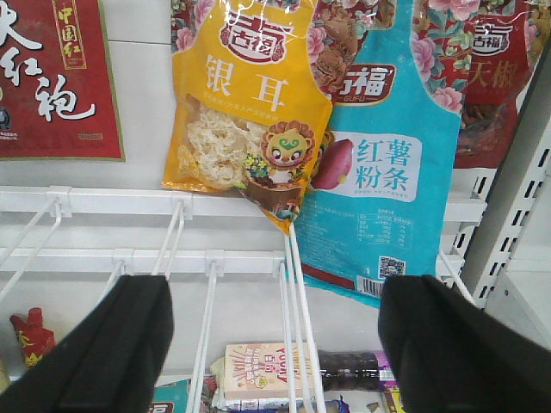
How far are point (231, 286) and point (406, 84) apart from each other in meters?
0.397

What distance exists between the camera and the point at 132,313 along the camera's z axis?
0.299 ft

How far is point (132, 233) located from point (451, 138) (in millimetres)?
418

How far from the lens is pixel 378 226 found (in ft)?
1.504

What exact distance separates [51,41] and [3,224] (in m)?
0.284

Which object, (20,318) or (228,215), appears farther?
(20,318)

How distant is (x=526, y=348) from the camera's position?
7.6cm

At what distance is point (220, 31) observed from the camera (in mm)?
404

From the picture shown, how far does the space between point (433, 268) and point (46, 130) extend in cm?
43.6

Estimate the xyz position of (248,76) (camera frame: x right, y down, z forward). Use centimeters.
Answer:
(-2.6, -11.2, 40.9)

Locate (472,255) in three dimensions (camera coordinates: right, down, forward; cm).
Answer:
(32.1, 10.3, 69.6)

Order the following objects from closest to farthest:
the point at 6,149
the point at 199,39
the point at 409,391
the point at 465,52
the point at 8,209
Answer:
the point at 409,391, the point at 465,52, the point at 199,39, the point at 6,149, the point at 8,209

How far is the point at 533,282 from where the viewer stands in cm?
64.3

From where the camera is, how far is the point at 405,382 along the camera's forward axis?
0.308 feet

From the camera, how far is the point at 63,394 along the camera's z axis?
0.227 ft

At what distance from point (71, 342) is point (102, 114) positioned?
40.9 cm

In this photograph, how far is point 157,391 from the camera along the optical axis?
0.647m

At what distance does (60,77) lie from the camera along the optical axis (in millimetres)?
425

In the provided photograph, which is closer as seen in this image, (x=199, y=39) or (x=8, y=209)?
(x=199, y=39)

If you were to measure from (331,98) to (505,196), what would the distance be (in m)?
0.362

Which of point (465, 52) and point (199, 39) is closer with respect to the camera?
point (465, 52)

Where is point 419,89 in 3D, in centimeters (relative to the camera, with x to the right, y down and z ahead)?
(13.2, -9.4, 39.0)

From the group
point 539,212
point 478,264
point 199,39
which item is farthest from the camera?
point 478,264
